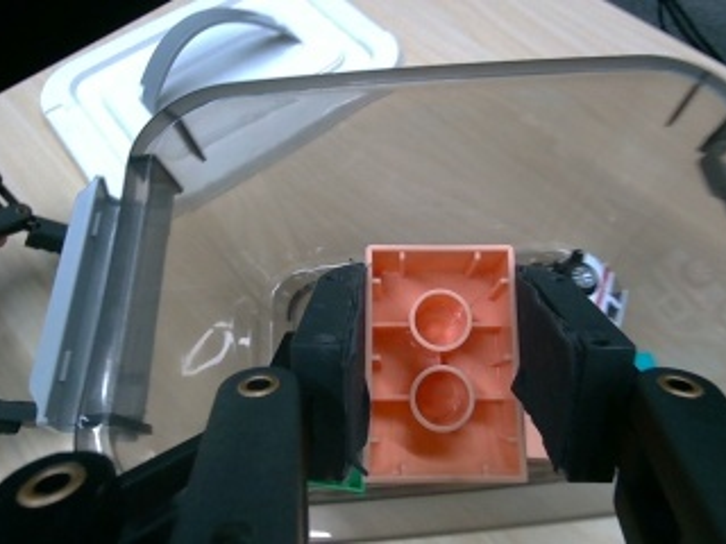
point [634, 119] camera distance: 8 inches
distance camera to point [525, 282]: 4 inches
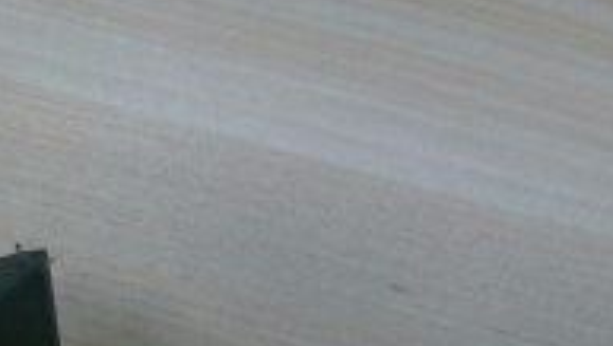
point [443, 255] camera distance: 4 inches
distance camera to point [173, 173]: 5 inches
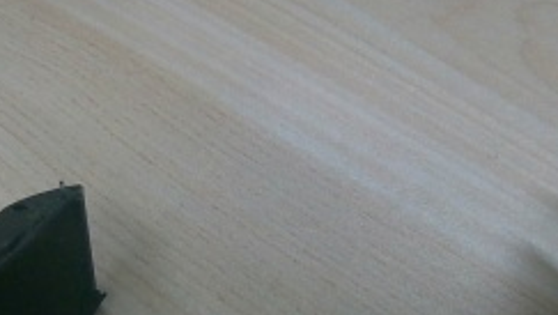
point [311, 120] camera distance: 5 inches
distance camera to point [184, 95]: 5 inches
